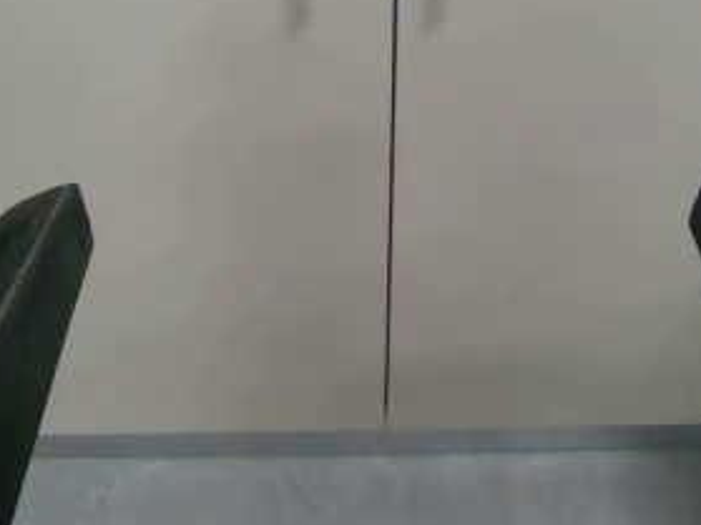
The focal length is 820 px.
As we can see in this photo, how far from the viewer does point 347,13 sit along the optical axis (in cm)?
50.6

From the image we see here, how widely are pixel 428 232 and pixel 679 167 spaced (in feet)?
0.614

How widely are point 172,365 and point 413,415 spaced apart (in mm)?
231

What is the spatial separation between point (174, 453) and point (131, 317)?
0.882 ft

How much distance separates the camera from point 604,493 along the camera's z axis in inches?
33.60

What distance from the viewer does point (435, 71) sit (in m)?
0.536

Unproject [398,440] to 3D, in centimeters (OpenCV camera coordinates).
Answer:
(5.1, 19.1, 88.0)

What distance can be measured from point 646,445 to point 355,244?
1.493 feet

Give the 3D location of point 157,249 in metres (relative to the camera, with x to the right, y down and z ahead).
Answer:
(-0.150, -0.010, 0.630)

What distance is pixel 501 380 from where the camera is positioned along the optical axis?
0.747 metres

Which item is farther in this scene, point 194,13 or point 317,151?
point 317,151

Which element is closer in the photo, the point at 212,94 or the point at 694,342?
the point at 212,94

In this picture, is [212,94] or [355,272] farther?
[355,272]

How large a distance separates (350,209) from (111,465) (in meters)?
0.457

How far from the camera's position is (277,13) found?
50.4cm

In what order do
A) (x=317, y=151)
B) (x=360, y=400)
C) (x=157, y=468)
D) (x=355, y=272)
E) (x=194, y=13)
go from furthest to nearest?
1. (x=157, y=468)
2. (x=360, y=400)
3. (x=355, y=272)
4. (x=317, y=151)
5. (x=194, y=13)

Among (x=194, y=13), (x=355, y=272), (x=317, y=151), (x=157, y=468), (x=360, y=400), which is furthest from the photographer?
(x=157, y=468)

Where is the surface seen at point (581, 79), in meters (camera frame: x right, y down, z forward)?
(0.153, -0.121, 0.540)

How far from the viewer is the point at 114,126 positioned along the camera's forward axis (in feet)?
1.825

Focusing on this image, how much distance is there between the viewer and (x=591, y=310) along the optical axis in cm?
68.5

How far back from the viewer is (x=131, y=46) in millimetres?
517

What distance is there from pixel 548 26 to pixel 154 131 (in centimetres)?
27.1

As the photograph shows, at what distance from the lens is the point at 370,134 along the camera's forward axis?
0.566 meters
